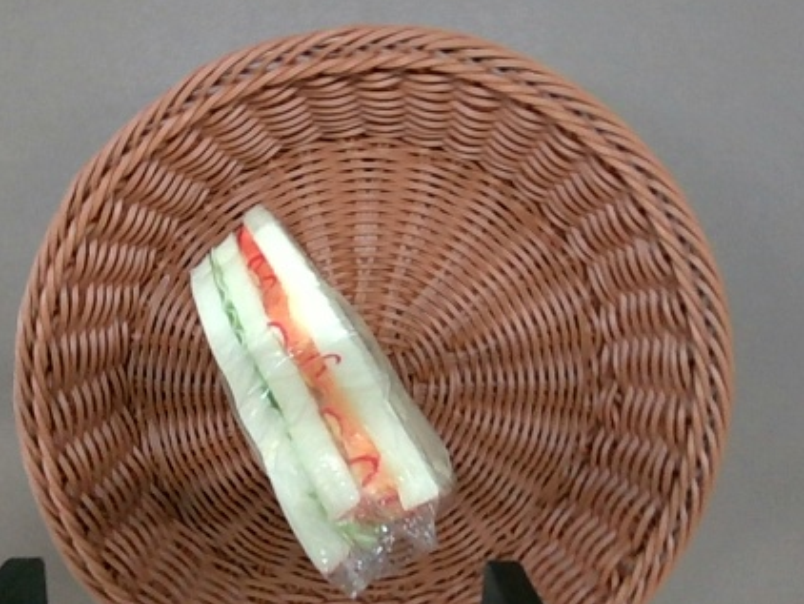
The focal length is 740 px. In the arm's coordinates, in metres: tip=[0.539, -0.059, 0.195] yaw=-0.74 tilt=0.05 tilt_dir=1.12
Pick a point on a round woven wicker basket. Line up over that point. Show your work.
Round woven wicker basket: at (549, 212)
Where the gripper would land: (290, 466)
Error right in the image ≈ 0.110 m
Error up in the image ≈ 0.086 m
Image right, in the arm's axes = (cos(yaw), sin(yaw)) = (cos(-0.74), sin(-0.74)) = (0.738, -0.674)
Image up, in the arm's axes = (-sin(yaw), cos(yaw)) = (0.674, 0.738)
Move = error right · image right + error up · image up = 0.110 · (0.738, -0.674) + 0.086 · (0.674, 0.738) = (0.139, -0.011) m
New position = tip + move = (0.539, -0.059) + (0.139, -0.011) = (0.678, -0.070) m
Length of the move = √(0.139² + (-0.011)²) = 0.139 m
Lined up before moving (within 0.02 m)? 0.139 ≥ 0.02, so no
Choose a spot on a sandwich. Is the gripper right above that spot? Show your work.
Sandwich: at (317, 406)
Where the gripper would land: (290, 466)
Error right in the image ≈ 0.009 m
Error up in the image ≈ 0.017 m
Image right, in the arm's axes = (cos(yaw), sin(yaw)) = (cos(-0.74), sin(-0.74)) = (0.738, -0.674)
Image up, in the arm's axes = (-sin(yaw), cos(yaw)) = (0.674, 0.738)
Move = error right · image right + error up · image up = 0.009 · (0.738, -0.674) + 0.017 · (0.674, 0.738) = (0.018, 0.006) m
New position = tip + move = (0.539, -0.059) + (0.018, 0.006) = (0.557, -0.053) m
Length of the move = √(0.018² + 0.006²) = 0.019 m
Lined up (within 0.02 m)? 0.019 < 0.02, so yes
